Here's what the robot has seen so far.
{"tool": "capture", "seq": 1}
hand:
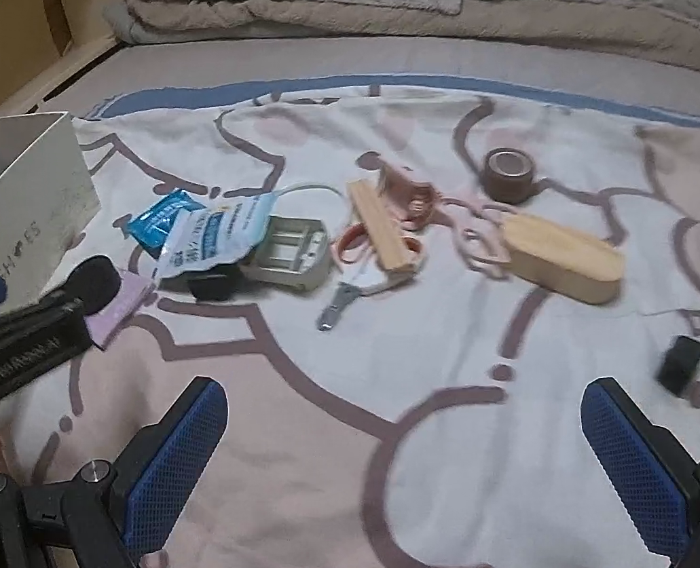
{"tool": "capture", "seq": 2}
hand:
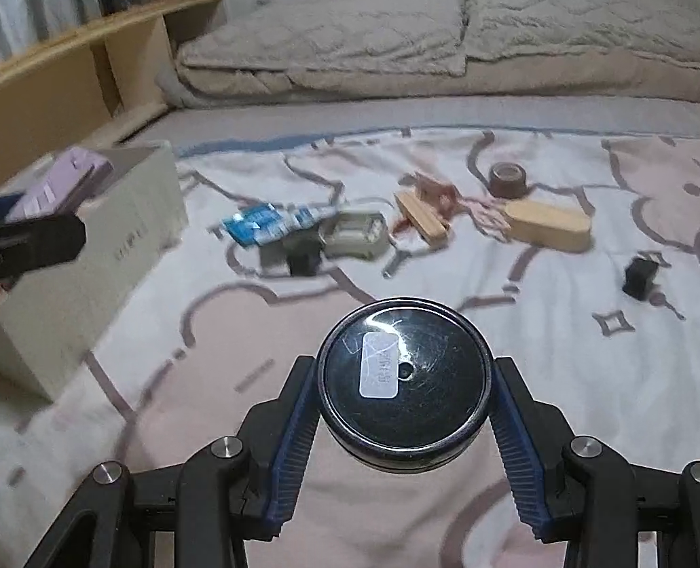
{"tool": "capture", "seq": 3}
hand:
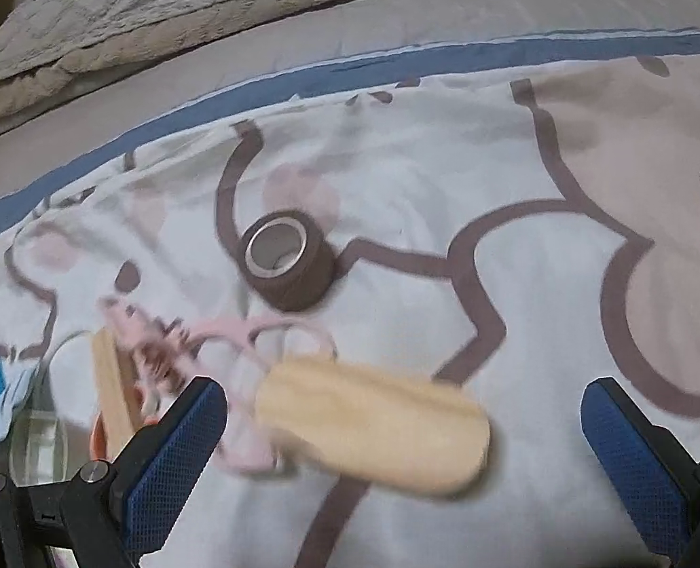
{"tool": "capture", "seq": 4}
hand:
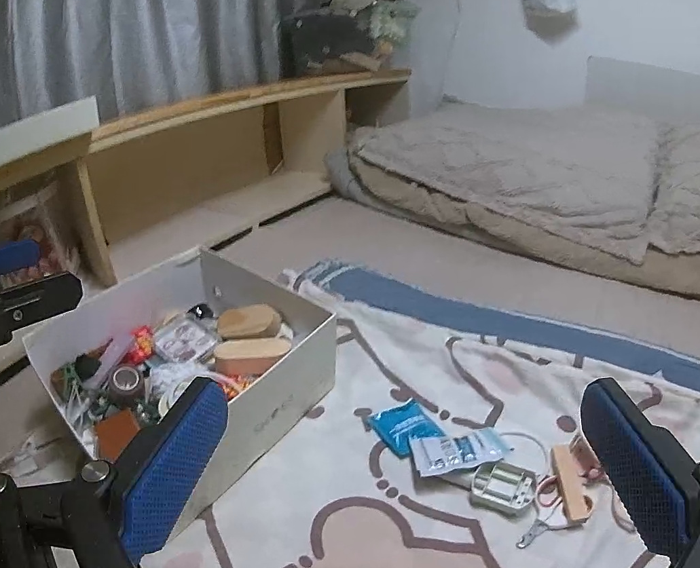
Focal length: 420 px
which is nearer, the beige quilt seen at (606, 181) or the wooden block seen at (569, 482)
the wooden block
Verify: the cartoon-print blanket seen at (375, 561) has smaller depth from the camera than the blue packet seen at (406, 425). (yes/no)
yes
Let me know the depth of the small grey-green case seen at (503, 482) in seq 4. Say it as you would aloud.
thirty-six centimetres
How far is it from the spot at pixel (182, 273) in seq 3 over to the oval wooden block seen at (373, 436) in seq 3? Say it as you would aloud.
fourteen centimetres
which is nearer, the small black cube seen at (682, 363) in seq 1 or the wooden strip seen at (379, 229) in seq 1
the small black cube
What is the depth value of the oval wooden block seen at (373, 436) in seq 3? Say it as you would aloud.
thirteen centimetres
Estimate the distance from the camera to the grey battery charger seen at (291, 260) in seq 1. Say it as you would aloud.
twenty-seven centimetres
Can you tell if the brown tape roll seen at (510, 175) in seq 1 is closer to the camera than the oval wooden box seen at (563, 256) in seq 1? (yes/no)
no
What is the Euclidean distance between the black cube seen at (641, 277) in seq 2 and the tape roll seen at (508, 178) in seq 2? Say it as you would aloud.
nineteen centimetres
